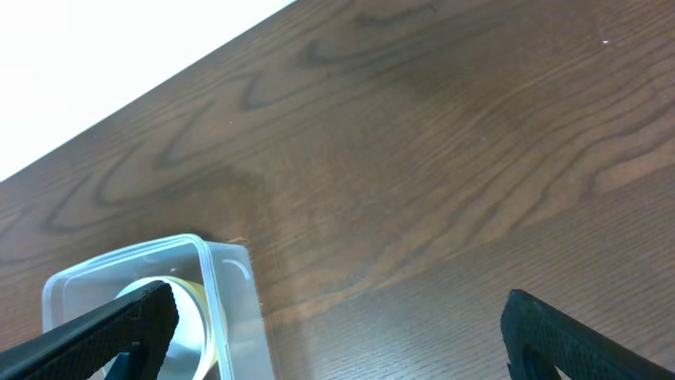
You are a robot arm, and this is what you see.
Operator: What forward distance along the gripper's axis separates the fingertips from the container at (209, 264)? Use cm. Roughly is fine. Don't use digits.
Robot: sixteen centimetres
Operator: State the lateral offset of the container at (209, 264) with respect to the gripper tips. Use cm. Roughly is fine. Don't use digits.
Robot: eleven centimetres left
